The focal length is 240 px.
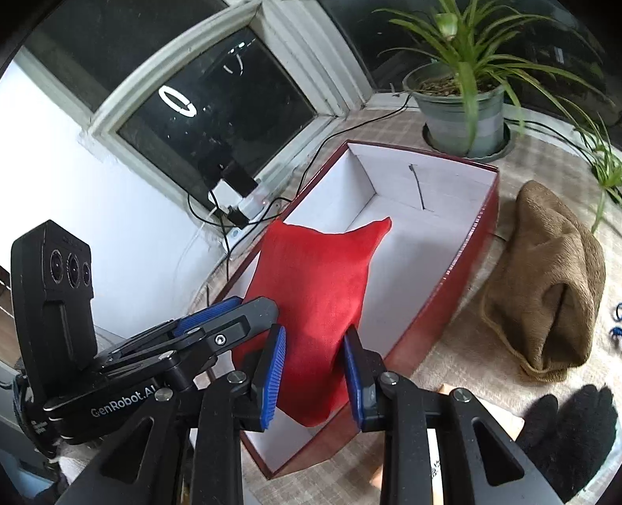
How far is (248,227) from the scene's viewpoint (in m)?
0.439

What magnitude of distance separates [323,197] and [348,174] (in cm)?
4.7

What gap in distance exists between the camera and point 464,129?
9.55 inches

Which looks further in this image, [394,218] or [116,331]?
[116,331]

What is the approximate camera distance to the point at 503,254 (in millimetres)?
207

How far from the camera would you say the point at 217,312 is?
163 millimetres

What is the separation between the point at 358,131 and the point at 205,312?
0.466m

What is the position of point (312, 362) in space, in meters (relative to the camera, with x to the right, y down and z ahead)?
(0.001, 0.052, 0.109)

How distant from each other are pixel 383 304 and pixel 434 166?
0.158 meters

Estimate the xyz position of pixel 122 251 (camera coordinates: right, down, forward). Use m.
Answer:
(-0.339, -0.008, 0.345)

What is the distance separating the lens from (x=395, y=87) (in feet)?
1.456

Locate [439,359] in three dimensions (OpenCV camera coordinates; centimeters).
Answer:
(12.4, 10.2, 19.7)

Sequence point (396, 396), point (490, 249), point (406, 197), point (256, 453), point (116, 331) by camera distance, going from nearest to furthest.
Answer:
point (396, 396) < point (256, 453) < point (490, 249) < point (406, 197) < point (116, 331)

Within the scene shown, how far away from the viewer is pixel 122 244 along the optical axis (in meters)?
0.342

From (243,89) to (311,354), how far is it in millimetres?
533

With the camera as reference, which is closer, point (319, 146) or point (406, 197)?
point (406, 197)

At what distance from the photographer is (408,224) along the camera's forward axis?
0.295m

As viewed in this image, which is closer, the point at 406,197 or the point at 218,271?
the point at 406,197

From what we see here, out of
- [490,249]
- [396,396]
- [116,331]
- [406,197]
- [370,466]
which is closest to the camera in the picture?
[396,396]

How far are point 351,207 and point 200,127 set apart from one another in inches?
13.72

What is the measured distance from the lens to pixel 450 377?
0.594ft

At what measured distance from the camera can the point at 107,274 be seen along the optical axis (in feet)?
1.101

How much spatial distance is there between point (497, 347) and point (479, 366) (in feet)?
0.085
